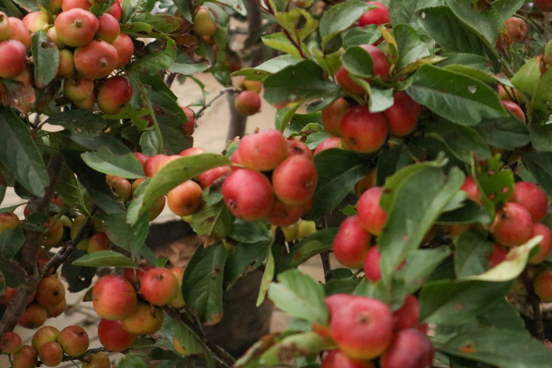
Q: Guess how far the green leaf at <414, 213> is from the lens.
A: 39.8 centimeters
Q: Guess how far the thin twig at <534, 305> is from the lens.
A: 48.9 centimeters
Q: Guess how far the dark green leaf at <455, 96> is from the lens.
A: 44.8 centimeters
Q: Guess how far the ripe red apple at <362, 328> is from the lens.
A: 37.0 centimeters
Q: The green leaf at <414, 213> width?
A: 2.9 centimeters
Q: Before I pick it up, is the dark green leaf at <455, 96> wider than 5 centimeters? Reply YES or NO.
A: NO
